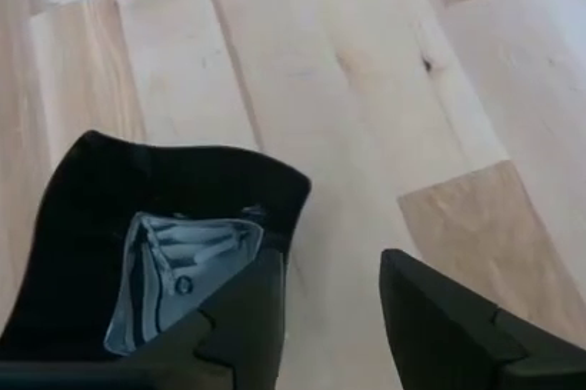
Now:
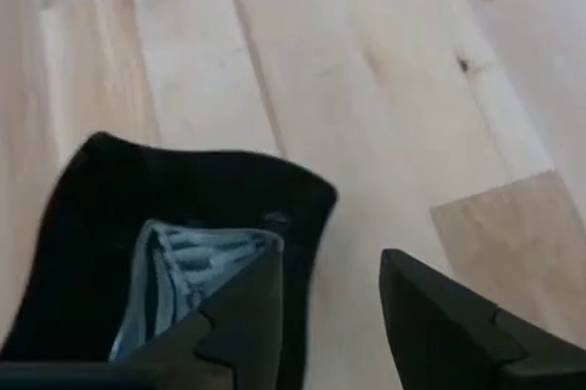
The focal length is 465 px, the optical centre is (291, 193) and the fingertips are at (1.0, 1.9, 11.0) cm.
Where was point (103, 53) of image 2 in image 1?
[91, 57]
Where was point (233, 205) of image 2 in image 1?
[215, 195]
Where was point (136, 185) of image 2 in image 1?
[125, 180]
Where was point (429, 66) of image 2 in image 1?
[396, 66]
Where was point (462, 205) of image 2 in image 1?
[426, 193]
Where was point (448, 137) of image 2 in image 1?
[413, 131]
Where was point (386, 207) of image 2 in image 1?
[357, 196]
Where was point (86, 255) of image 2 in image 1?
[80, 246]
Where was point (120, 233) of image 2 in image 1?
[112, 224]
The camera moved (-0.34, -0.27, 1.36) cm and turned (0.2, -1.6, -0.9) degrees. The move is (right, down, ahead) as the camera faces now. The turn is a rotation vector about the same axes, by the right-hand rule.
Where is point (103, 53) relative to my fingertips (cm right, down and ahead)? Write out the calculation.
Match in image 1: (91, 57)
Lens distortion: small
Without the rotation = (91, 57) rotated by (-0.2, 1.6, 0.9) degrees = (109, 57)
Parallax in x = 109 − 103 = 6 px, too small to triangulate
Estimated depth ≈ 20.2 cm
Right of the camera = (x − centre x) × depth ÷ focal length = (103 − 291) × 20.2 ÷ 465 = -8.2 cm
Down from the camera = (y − centre y) × depth ÷ focal length = (53 − 193) × 20.2 ÷ 465 = -6.1 cm
From the fingertips = (right, down, depth) − fingertips = (-8.2, -6.1, 20.2) − (1.0, 1.9, 11.0) = (-9.2, -8.0, 9.2) cm
Is that point where the fingertips would close? no
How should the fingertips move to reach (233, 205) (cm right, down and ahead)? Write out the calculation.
Match in image 1: (215, 195)
Lens distortion: small
Without the rotation = (215, 195) rotated by (-0.2, 1.6, 0.9) degrees = (228, 196)
Parallax in y = 196 − 205 = -9 px, too small to triangulate
Estimated depth ≈ 16.1 cm
Right of the camera = (x − centre x) × depth ÷ focal length = (233 − 291) × 16.1 ÷ 465 = -2.0 cm
Down from the camera = (y − centre y) × depth ÷ focal length = (205 − 193) × 16.1 ÷ 465 = 0.4 cm
From the fingertips = (right, down, depth) − fingertips = (-2.0, 0.4, 16.1) − (1.0, 1.9, 11.0) = (-3.0, -1.5, 5.1) cm
Is that point where the fingertips would close? no
